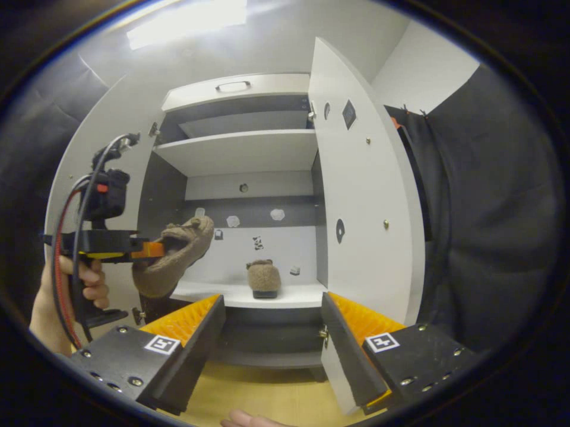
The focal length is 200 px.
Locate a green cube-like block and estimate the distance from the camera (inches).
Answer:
The camera can't see the green cube-like block from here.
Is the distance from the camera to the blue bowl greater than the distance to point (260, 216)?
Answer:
I'd need a view that shows the blue bowl, and this one doesn't.
Find the depth of the gripped shoe.
Answer:
10.8 in
